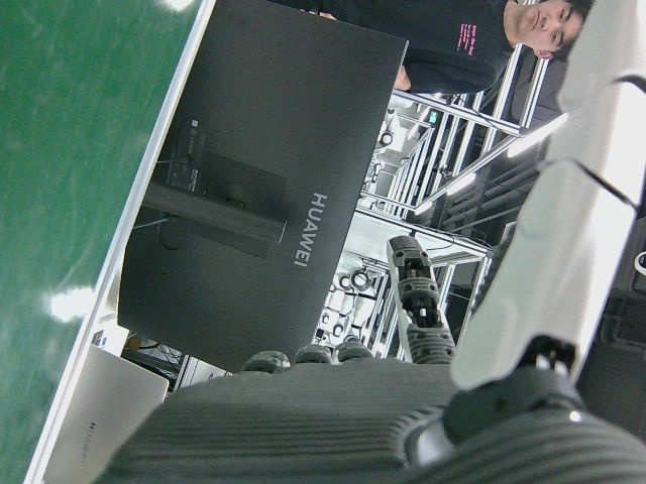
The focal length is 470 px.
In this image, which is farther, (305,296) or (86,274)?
(305,296)

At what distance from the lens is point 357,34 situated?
587 mm

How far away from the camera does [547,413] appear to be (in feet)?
0.213

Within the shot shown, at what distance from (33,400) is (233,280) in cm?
45.5

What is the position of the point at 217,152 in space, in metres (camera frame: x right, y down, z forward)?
(-0.147, -0.128, 0.646)

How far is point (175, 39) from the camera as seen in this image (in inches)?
9.96

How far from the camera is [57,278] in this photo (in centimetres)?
21.5

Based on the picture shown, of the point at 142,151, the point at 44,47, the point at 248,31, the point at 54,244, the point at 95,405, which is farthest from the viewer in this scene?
the point at 95,405

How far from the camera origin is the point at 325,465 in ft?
0.241

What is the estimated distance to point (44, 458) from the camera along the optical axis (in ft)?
0.850

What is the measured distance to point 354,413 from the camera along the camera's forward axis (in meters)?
0.084

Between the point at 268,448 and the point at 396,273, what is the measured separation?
139 millimetres

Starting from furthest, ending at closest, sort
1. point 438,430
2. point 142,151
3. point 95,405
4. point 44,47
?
point 95,405, point 142,151, point 44,47, point 438,430

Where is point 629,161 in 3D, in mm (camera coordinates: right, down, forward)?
(48, -13, 73)

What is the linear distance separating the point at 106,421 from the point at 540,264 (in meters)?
0.890

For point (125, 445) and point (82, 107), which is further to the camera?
point (82, 107)

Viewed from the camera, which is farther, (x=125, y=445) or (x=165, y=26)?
(x=165, y=26)

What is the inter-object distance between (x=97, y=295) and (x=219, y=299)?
439 millimetres

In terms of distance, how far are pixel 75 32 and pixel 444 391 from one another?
17.7cm

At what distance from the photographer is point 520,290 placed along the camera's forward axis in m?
0.074

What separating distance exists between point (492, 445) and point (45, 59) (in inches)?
7.11

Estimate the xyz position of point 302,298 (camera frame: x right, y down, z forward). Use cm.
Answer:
(-3.2, 7.7, 67.3)

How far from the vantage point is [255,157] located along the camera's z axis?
638 mm
